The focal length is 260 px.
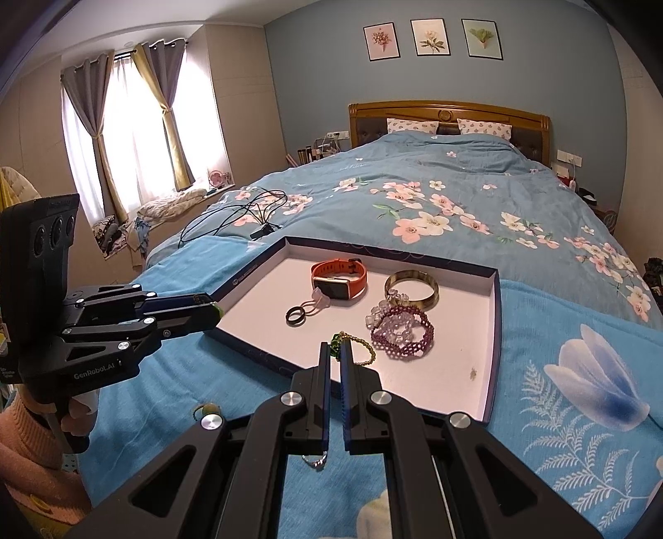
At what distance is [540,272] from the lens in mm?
384

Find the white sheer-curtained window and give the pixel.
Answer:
(137,120)

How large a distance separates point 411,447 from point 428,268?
259mm

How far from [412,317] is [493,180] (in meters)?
1.082

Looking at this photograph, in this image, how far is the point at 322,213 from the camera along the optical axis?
2.046 ft

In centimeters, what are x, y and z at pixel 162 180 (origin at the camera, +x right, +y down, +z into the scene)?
(-168.1, -105.7, 194.2)

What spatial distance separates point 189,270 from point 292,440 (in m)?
0.421

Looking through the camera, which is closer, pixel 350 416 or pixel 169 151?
pixel 350 416

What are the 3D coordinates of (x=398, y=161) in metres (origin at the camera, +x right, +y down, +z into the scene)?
(0.311, -0.590, 1.066)

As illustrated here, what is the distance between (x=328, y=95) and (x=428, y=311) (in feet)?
8.698

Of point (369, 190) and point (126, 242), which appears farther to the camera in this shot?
point (126, 242)

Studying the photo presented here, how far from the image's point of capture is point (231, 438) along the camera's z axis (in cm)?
6.6

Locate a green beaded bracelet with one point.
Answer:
(361, 346)

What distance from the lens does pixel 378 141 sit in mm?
1712

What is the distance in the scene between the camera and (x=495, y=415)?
5.94 inches

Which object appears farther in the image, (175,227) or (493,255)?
(175,227)

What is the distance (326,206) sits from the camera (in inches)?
25.86

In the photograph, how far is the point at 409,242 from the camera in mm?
494

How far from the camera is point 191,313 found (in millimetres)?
147
